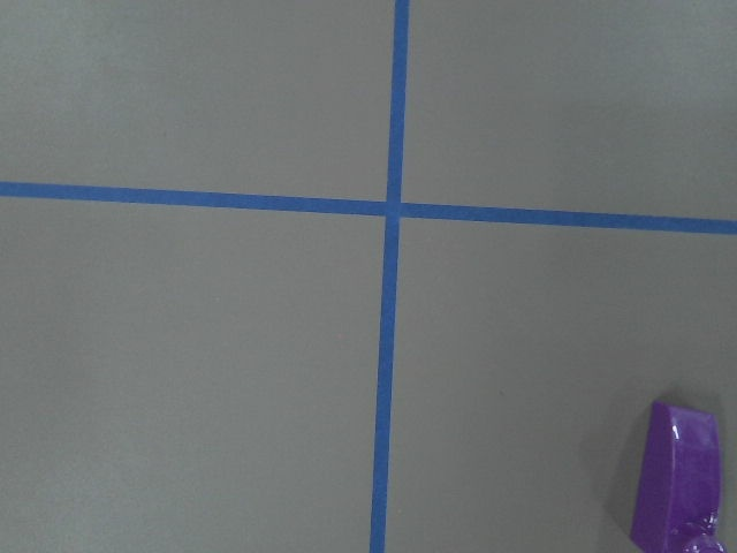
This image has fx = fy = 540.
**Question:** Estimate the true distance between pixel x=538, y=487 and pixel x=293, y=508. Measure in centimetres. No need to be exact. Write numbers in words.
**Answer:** Seventeen centimetres

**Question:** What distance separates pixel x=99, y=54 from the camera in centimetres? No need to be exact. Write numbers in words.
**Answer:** Thirty-seven centimetres

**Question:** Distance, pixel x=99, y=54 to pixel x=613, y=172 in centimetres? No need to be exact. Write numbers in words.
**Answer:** Thirty-seven centimetres

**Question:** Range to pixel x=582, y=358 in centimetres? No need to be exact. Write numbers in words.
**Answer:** Thirty-six centimetres

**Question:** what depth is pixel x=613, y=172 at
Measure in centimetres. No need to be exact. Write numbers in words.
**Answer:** Thirty-seven centimetres

